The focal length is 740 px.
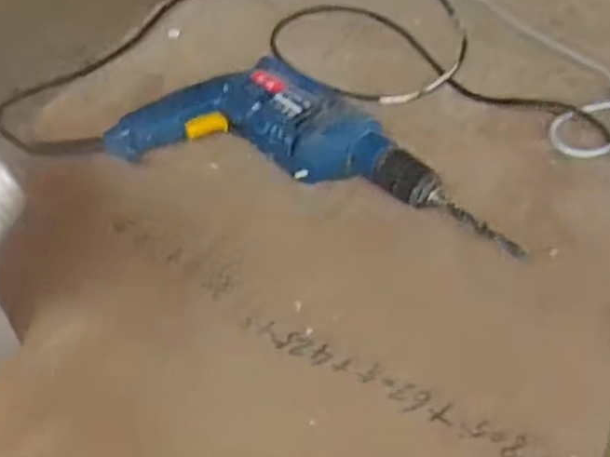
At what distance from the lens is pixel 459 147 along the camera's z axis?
744 mm

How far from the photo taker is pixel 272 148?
683 millimetres

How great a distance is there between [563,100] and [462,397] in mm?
370

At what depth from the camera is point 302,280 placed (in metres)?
0.63

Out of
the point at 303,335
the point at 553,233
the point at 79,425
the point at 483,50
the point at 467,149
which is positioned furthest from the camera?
the point at 483,50

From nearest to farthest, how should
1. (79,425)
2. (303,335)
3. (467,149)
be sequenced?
(79,425) < (303,335) < (467,149)

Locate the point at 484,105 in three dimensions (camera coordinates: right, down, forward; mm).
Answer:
(188, -129, 779)

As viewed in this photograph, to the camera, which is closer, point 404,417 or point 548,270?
point 404,417

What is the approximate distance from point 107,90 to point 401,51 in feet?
1.09

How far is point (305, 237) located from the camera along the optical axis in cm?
65.8

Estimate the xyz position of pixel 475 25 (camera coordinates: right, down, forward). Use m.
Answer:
(0.200, -0.238, 0.873)

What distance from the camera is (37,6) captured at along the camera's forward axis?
2045 mm

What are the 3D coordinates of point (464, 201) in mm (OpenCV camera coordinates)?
(150, -25, 702)

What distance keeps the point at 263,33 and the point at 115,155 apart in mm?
266

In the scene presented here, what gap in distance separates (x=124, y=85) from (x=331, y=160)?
265mm

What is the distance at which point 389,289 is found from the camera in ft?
2.06

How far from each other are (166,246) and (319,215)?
14.0cm

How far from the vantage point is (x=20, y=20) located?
201.4 cm

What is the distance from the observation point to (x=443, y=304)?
618 millimetres

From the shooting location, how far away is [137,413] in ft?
1.81

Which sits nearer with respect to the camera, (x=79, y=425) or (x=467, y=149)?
(x=79, y=425)

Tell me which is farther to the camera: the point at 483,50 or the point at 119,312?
the point at 483,50

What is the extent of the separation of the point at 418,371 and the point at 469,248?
13.2 centimetres
